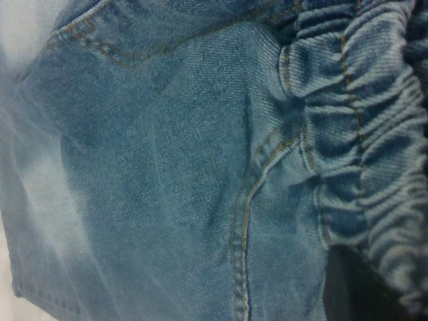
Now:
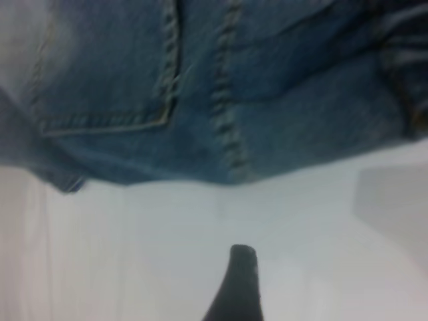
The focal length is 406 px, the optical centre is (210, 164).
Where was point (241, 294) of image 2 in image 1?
on the gripper
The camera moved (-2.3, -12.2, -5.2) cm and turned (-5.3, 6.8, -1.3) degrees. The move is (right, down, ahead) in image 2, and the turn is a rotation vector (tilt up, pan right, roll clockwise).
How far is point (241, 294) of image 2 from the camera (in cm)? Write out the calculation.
Same point in image 1: it moves with the camera, so can't triangulate
Depth by eye ~ 9.6 cm
